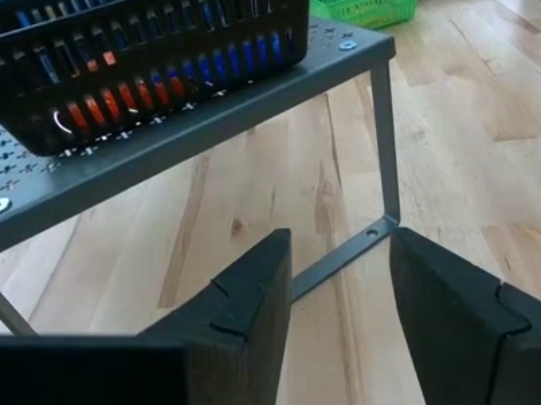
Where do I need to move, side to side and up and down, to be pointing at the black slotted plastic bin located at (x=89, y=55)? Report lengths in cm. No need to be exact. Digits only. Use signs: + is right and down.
-9, -4
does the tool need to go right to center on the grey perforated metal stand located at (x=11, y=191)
no
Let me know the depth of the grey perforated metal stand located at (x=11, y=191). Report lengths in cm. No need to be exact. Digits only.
17
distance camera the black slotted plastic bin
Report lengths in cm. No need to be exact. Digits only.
16
